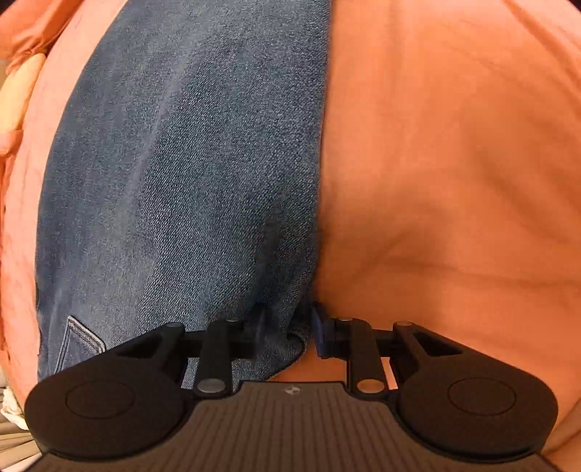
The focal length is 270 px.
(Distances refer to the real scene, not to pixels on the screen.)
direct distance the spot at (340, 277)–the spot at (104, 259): 15 cm
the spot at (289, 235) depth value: 13 cm
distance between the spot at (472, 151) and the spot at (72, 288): 29 cm
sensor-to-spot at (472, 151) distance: 11 cm
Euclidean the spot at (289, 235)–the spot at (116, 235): 11 cm
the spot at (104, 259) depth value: 15 cm
